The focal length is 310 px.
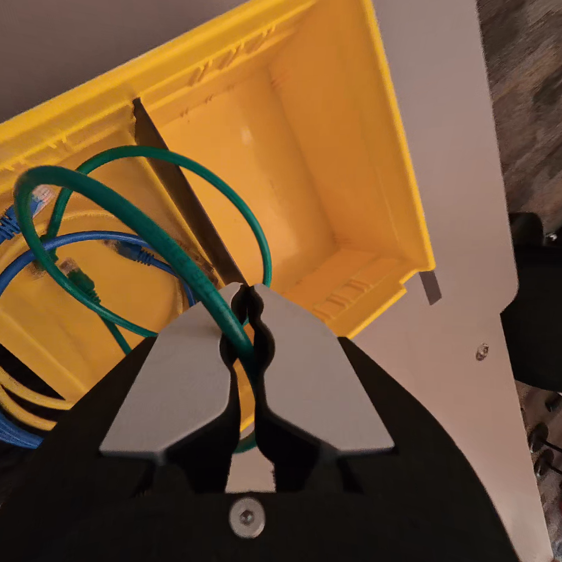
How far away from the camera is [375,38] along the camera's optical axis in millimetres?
202

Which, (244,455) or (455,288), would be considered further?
(455,288)

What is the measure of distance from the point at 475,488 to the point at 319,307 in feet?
0.734

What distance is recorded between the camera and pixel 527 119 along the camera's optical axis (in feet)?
5.435

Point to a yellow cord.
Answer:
(7,386)

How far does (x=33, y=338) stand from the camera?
183 millimetres

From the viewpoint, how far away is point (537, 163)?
1.768m

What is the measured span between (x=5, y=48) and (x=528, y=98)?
2.061 metres

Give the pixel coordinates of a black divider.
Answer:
(180, 193)

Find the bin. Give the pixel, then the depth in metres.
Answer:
(380,99), 0.221 metres

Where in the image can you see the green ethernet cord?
(162, 236)

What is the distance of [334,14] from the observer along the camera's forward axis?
0.207m

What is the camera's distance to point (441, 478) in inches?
2.35

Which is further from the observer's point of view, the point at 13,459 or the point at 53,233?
the point at 13,459

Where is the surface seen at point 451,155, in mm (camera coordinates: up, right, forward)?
(149, 203, 408)

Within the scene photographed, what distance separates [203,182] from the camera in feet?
0.864

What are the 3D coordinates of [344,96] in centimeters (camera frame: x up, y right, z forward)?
(13.1, 4.4, 23.8)

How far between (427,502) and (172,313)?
248mm

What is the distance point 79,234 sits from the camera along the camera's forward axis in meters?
0.188

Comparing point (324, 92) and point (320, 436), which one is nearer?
point (320, 436)

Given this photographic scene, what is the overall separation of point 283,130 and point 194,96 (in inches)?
3.71
